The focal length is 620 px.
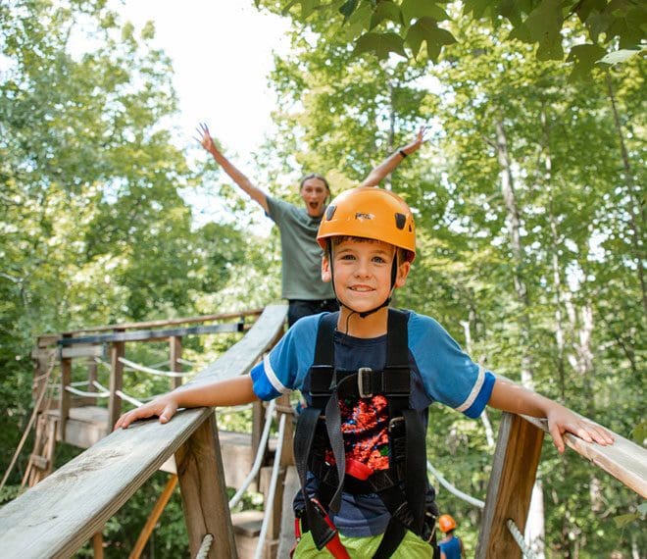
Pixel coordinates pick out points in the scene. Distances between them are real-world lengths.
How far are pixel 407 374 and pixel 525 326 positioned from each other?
10.6 metres

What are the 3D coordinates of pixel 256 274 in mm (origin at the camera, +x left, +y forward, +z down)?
(1698, 15734, -136)

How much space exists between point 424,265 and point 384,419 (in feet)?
36.9

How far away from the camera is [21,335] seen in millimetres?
9773

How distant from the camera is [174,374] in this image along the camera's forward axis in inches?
209

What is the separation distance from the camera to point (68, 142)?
15.4 metres

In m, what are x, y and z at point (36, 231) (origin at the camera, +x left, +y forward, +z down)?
(4.90, 10.64, -0.81)

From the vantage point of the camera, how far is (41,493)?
1049 millimetres

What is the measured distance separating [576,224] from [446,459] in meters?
5.76

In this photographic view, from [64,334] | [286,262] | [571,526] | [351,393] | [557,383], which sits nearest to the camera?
[351,393]

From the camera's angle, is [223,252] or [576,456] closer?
[576,456]

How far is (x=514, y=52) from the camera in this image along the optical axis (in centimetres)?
1047

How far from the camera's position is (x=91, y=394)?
6152 millimetres

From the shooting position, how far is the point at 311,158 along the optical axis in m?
13.4

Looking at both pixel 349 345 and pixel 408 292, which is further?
pixel 408 292

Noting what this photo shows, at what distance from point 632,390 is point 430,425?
16.8 ft

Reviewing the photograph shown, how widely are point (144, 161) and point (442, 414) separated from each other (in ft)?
35.2

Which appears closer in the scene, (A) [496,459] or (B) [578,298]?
(A) [496,459]

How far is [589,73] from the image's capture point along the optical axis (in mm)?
2426

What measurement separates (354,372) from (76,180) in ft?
51.0

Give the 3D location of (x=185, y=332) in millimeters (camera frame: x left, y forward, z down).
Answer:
(1141, 5156, 443)

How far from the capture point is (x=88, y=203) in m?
12.8

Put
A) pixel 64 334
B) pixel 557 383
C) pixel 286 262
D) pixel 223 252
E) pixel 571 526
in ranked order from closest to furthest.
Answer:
pixel 286 262 < pixel 64 334 < pixel 557 383 < pixel 571 526 < pixel 223 252
